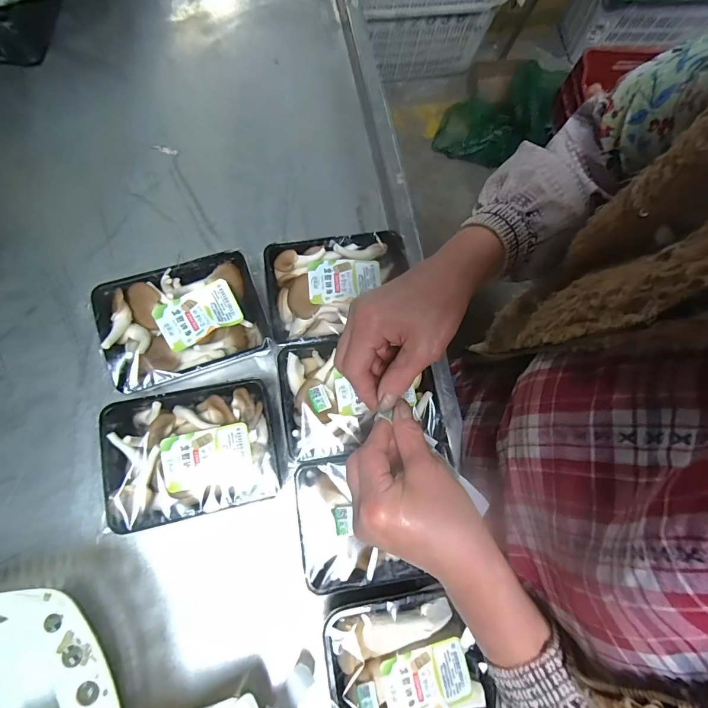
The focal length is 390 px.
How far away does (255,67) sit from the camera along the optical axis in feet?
1.85

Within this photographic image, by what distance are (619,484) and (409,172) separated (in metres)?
1.47

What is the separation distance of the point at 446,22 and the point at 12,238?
4.832 feet

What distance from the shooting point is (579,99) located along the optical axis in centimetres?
137.6

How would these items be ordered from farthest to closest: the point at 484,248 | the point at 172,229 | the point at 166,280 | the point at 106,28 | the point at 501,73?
1. the point at 501,73
2. the point at 106,28
3. the point at 172,229
4. the point at 166,280
5. the point at 484,248

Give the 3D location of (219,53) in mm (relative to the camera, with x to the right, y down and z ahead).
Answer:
(-195, -435, 566)

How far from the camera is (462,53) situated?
4.698ft

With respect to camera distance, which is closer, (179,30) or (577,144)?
(577,144)

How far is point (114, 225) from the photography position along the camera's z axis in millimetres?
490

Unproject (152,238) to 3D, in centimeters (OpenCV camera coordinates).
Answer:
(-25.2, -14.5, 49.0)

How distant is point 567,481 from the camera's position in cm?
21.0

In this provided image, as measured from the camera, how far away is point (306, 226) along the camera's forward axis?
515mm

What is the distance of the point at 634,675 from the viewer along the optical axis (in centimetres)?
17.5

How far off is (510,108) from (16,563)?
6.453ft

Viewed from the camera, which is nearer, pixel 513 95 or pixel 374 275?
pixel 374 275

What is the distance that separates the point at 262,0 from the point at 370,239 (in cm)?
45.6

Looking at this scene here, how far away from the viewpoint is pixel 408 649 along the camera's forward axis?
37.2 centimetres

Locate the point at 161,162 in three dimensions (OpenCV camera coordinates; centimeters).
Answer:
(-25.1, -25.0, 50.9)

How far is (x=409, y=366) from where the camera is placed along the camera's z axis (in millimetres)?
281

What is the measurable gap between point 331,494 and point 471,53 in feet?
5.54

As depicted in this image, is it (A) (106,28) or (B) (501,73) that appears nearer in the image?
(A) (106,28)

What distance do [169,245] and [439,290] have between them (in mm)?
374

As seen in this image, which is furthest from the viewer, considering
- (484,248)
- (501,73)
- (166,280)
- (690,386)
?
(501,73)
